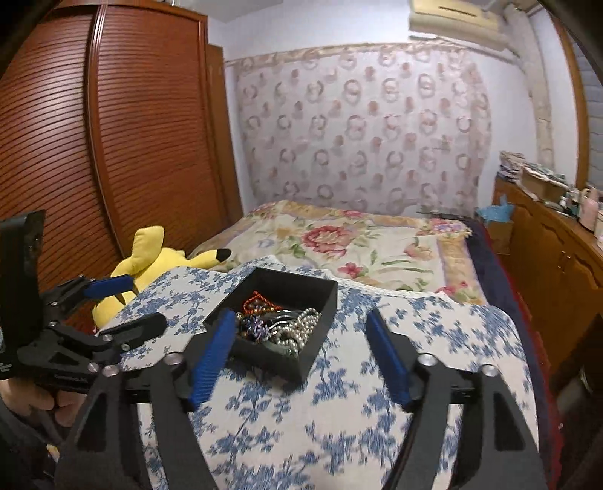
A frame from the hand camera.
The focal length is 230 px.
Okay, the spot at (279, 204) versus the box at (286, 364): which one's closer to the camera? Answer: the box at (286, 364)
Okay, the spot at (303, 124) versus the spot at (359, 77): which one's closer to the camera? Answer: the spot at (359, 77)
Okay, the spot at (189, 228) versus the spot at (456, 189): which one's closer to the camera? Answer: the spot at (189, 228)
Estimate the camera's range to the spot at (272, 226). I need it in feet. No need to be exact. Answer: 4 ft
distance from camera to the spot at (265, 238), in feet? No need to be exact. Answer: 4 ft
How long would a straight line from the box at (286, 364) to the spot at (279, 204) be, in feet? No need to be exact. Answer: 4 ft
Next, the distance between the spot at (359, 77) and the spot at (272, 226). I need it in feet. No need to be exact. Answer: 5 ft
